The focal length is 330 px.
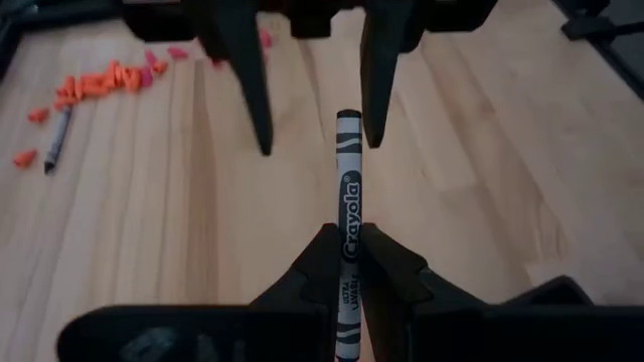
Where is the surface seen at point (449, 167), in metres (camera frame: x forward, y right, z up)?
(0.315, 0.121, 0.016)

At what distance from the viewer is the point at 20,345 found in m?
0.255

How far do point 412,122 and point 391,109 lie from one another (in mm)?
28

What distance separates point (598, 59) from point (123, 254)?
548mm

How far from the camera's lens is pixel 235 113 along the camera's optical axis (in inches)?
14.35

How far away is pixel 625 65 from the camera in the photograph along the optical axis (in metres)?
0.367

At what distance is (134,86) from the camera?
38.7 cm

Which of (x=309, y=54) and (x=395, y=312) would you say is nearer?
(x=395, y=312)

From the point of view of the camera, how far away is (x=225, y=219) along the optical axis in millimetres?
300

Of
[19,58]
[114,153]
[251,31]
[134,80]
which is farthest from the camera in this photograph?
[19,58]

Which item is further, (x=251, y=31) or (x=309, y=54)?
(x=309, y=54)

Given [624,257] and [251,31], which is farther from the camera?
[624,257]

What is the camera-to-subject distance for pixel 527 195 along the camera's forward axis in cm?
29.6

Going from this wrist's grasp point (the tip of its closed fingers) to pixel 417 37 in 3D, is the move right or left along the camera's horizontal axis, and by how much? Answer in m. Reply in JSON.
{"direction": "right", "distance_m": 0.035}

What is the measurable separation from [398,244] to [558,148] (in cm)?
31.8

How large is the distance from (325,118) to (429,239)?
16.6 centimetres

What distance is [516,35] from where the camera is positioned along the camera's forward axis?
406 millimetres

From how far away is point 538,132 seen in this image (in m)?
0.330

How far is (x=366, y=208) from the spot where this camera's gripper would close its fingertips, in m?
0.191

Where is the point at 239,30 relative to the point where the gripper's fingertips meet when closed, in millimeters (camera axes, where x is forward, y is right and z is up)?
(15, -42, 78)

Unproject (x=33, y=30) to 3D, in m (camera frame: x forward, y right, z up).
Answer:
(0.459, -0.412, 0.218)

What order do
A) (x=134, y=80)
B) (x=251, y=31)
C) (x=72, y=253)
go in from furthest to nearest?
(x=134, y=80), (x=72, y=253), (x=251, y=31)

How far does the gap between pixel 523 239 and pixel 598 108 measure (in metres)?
0.187

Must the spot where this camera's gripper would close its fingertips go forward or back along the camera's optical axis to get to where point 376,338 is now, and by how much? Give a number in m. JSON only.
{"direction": "back", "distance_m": 0.028}

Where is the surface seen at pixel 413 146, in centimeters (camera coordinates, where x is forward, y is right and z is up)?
(33.0, 9.0, 3.8)

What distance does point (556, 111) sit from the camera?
34.2 cm

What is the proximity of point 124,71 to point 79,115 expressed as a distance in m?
0.072
